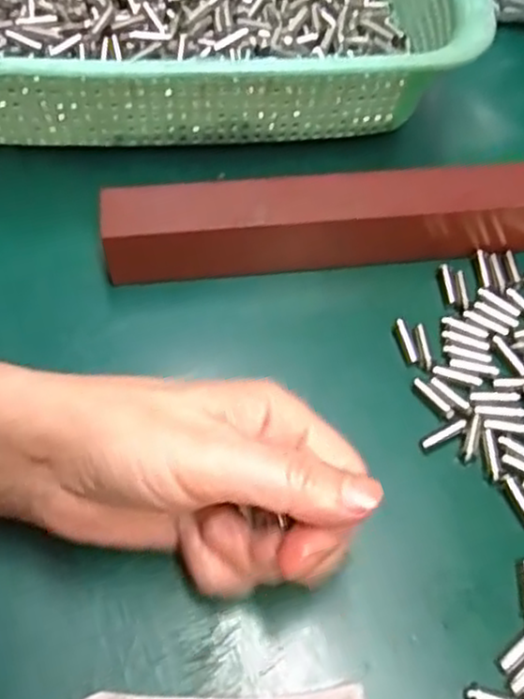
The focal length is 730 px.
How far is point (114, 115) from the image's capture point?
1.100ft

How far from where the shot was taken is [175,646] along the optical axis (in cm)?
26.5

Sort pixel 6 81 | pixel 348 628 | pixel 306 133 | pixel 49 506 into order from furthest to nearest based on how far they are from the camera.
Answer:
pixel 306 133
pixel 6 81
pixel 348 628
pixel 49 506

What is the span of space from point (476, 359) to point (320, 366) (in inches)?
2.70

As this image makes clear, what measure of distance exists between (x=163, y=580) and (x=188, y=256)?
0.130 meters

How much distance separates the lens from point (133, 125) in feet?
1.133

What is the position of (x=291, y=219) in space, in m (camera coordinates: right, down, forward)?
(0.013, -0.058, 0.312)

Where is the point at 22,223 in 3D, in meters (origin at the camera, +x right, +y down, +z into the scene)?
(-0.112, -0.061, 0.347)

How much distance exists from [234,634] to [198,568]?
0.033m

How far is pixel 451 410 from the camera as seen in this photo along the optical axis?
1.001 ft

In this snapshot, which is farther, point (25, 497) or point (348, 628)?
point (348, 628)

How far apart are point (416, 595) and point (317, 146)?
0.221 m

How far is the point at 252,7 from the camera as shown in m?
0.394

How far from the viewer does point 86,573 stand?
273mm

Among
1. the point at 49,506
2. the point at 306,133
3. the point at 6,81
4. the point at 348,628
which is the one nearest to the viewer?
the point at 49,506

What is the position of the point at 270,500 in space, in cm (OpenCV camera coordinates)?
(0.3, 4.2, 21.6)

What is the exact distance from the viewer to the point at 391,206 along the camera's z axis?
0.313 metres

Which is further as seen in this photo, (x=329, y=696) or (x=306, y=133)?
(x=306, y=133)

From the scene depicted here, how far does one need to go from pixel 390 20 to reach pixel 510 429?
0.251 m

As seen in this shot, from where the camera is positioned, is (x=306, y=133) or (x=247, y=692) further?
(x=306, y=133)

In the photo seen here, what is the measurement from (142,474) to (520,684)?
0.494 feet

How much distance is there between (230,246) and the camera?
12.51 inches

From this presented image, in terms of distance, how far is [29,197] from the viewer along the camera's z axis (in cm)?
35.4
